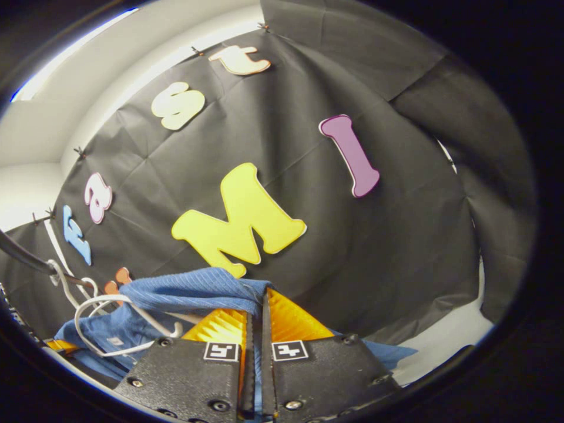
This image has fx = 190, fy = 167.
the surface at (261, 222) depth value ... 20.2 inches
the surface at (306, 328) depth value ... 3.1 inches
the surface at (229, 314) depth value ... 3.6 inches
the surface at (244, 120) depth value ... 20.2 inches
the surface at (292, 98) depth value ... 20.4 inches
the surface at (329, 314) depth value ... 24.0 inches
